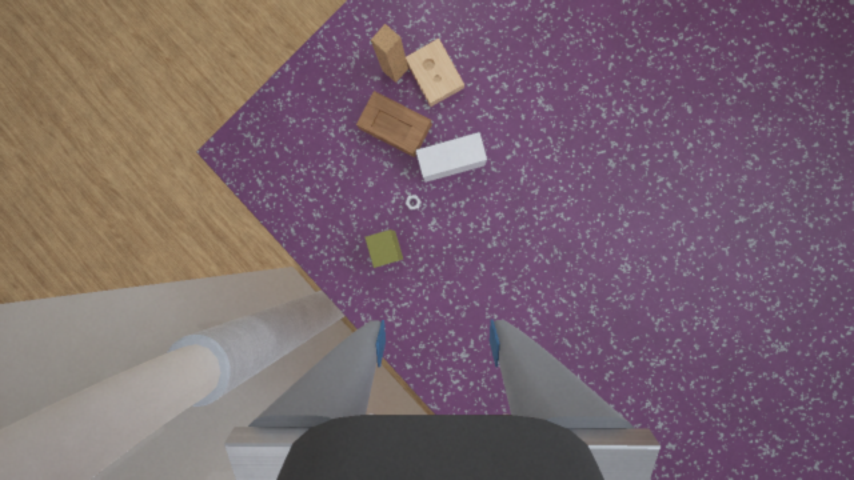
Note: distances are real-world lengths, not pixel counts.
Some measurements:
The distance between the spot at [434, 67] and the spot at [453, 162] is 13cm.
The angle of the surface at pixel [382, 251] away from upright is 90°.
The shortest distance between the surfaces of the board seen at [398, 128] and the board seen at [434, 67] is 2cm.
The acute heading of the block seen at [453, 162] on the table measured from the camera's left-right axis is 15°.
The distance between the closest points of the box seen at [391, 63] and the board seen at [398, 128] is 3cm.
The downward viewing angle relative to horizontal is 86°.
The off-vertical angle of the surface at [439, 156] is 90°.
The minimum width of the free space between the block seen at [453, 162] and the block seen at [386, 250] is 7cm.
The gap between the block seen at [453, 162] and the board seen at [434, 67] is 6cm.
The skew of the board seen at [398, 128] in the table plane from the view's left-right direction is 28°.
